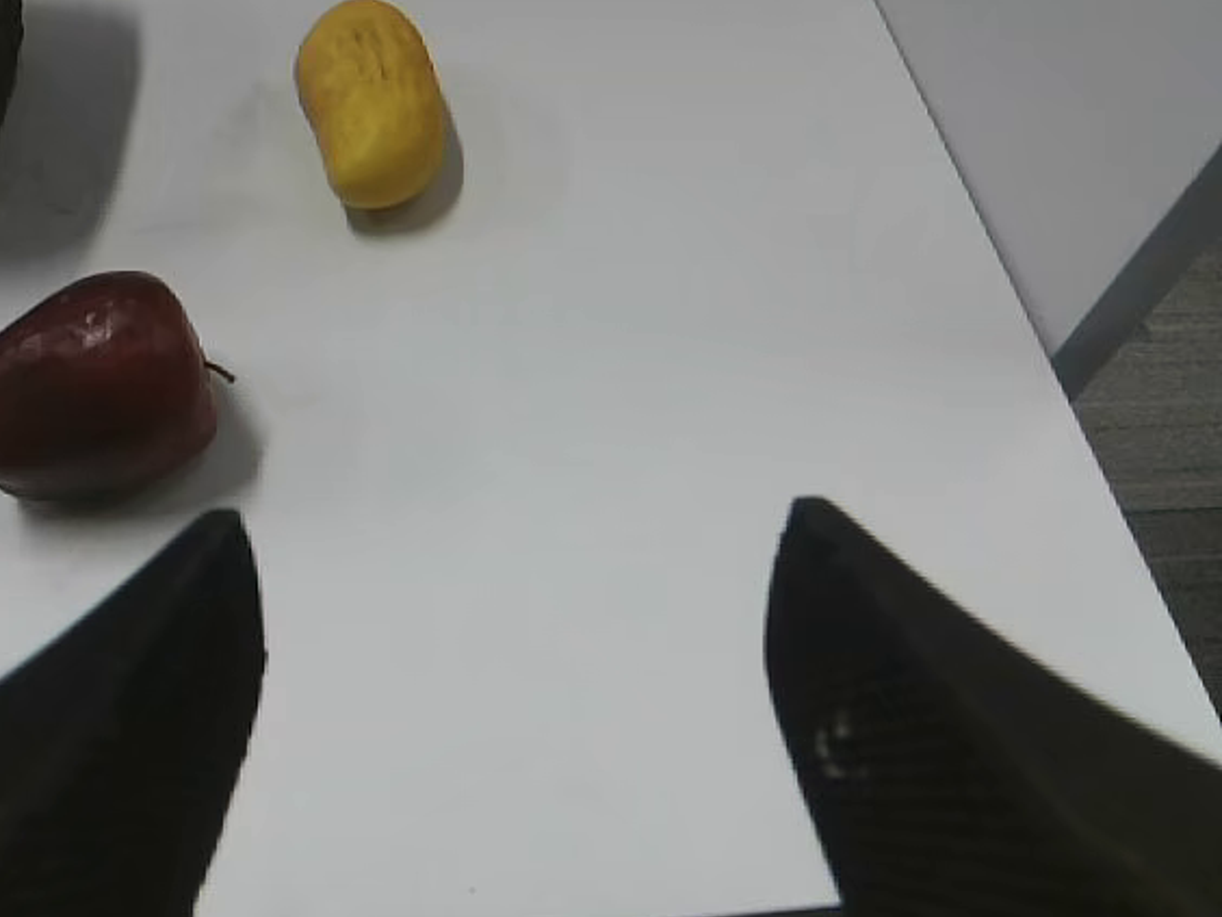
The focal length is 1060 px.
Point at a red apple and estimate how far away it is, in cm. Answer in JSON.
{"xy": [85, 384], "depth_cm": 34.9}
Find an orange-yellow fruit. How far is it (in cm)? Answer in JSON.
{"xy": [371, 100], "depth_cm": 46.3}
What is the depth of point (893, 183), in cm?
50.4
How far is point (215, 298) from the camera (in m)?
0.46
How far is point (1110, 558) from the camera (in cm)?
38.2
